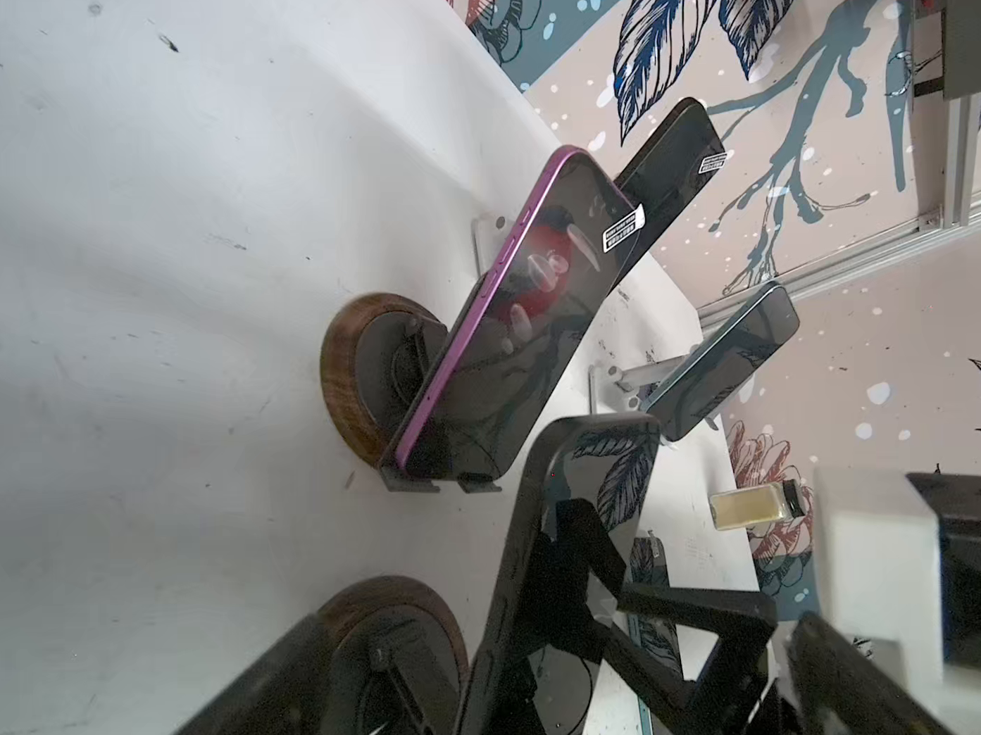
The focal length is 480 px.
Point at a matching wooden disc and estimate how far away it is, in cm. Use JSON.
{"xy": [341, 367], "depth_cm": 21.8}
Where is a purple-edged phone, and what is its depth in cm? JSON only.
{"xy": [520, 315], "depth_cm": 20.2}
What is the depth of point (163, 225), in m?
0.180
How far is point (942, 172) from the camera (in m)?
0.687
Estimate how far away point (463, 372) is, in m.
0.194
